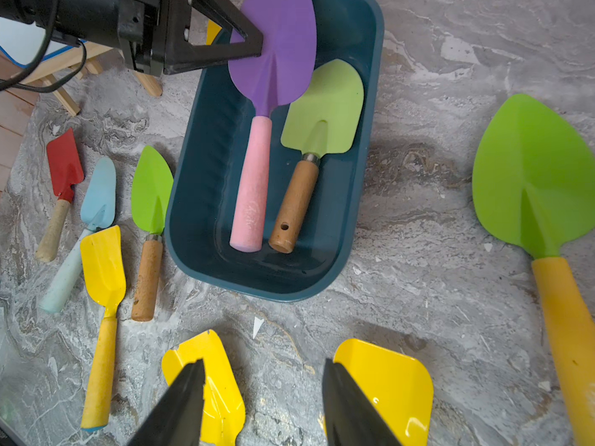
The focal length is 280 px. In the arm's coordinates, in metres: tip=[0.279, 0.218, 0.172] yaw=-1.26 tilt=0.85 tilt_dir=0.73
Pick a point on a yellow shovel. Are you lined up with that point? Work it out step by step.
Yellow shovel: at (100, 247)
Where the gripper would land if it went straight down: (347, 335)
Gap right in the image ≈ -0.287 m
Gap up in the image ≈ 0.086 m
Image right, in the arm's axes = (cos(yaw), sin(yaw)) = (cos(-1.26), sin(-1.26)) = (0.306, -0.952)
Image up, in the arm's axes = (-sin(yaw), cos(yaw)) = (0.952, 0.306)
Move = gap right × image right + gap up × image up = -0.287 × (0.306, -0.952) + 0.086 × (0.952, 0.306) = (-0.006, 0.300) m
New position = tip + move = (0.279, 0.218) + (-0.006, 0.300) = (0.273, 0.518) m
Distance to move = √((-0.006)² + 0.300²) = 0.300 m
Lined up (within 0.02 m)? 0.300 ≥ 0.02, so no
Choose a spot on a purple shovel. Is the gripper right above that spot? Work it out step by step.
Purple shovel: at (271, 78)
Where the gripper would land if it went straight down: (347, 335)
Gap right in the image ≈ -0.034 m
Gap up in the image ≈ 0.189 m
Image right, in the arm's axes = (cos(yaw), sin(yaw)) = (cos(-1.26), sin(-1.26)) = (0.306, -0.952)
Image up, in the arm's axes = (-sin(yaw), cos(yaw)) = (0.952, 0.306)
Move = gap right × image right + gap up × image up = -0.034 × (0.306, -0.952) + 0.189 × (0.952, 0.306) = (0.170, 0.090) m
New position = tip + move = (0.279, 0.218) + (0.170, 0.090) = (0.449, 0.308) m
Distance to move = √(0.170² + 0.090²) = 0.192 m
Lined up (within 0.02 m)? 0.192 ≥ 0.02, so no
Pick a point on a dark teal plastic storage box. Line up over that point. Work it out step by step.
Dark teal plastic storage box: at (330, 234)
Where the gripper would land if it went straight down: (347, 335)
Gap right in the image ≈ -0.008 m
Gap up in the image ≈ 0.080 m
Image right, in the arm's axes = (cos(yaw), sin(yaw)) = (cos(-1.26), sin(-1.26)) = (0.306, -0.952)
Image up, in the arm's axes = (-sin(yaw), cos(yaw)) = (0.952, 0.306)
Move = gap right × image right + gap up × image up = -0.008 × (0.306, -0.952) + 0.080 × (0.952, 0.306) = (0.074, 0.032) m
New position = tip + move = (0.279, 0.218) + (0.074, 0.032) = (0.353, 0.250) m
Distance to move = √(0.074² + 0.032²) = 0.081 m
Lined up before the move (within 0.02 m)? 0.081 ≥ 0.02, so no
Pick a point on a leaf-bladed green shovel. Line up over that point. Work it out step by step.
Leaf-bladed green shovel: at (151, 191)
Where the gripper would land if it went straight down: (347, 335)
Gap right in the image ≈ -0.225 m
Gap up in the image ≈ 0.149 m
Image right, in the arm's axes = (cos(yaw), sin(yaw)) = (cos(-1.26), sin(-1.26)) = (0.306, -0.952)
Image up, in the arm's axes = (-sin(yaw), cos(yaw)) = (0.952, 0.306)
Move = gap right × image right + gap up × image up = -0.225 × (0.306, -0.952) + 0.149 × (0.952, 0.306) = (0.073, 0.260) m
New position = tip + move = (0.279, 0.218) + (0.073, 0.260) = (0.352, 0.478) m
Distance to move = √(0.073² + 0.260²) = 0.270 m
Lined up before the move (within 0.02 m)? 0.270 ≥ 0.02, so no
